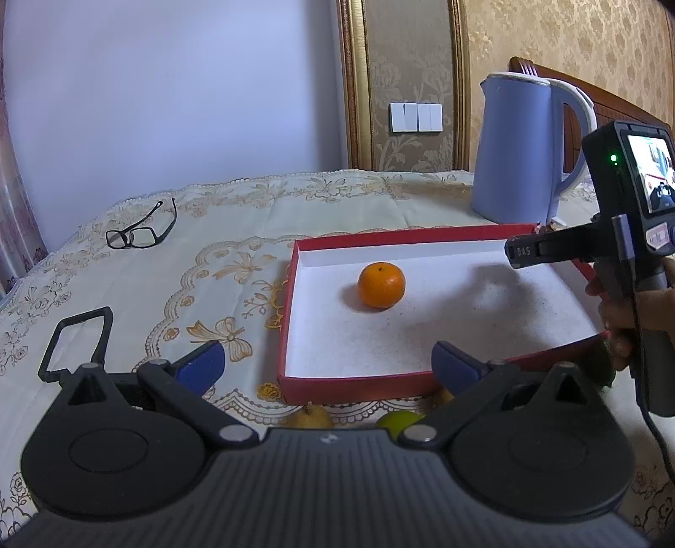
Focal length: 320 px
Answer this for the image: the spot at (403, 94) closer to the camera than the spot at (157, 341)? (yes/no)

no

Is the spot at (511, 162) farther from the camera than the spot at (213, 415), or is it the other way around?

The spot at (511, 162).

Which object lies further away from the lens, the spot at (282, 275) or the spot at (147, 262)?

The spot at (147, 262) is further away.

What's the range from the camera to the spot at (376, 54)?

It's 29.5 inches away.

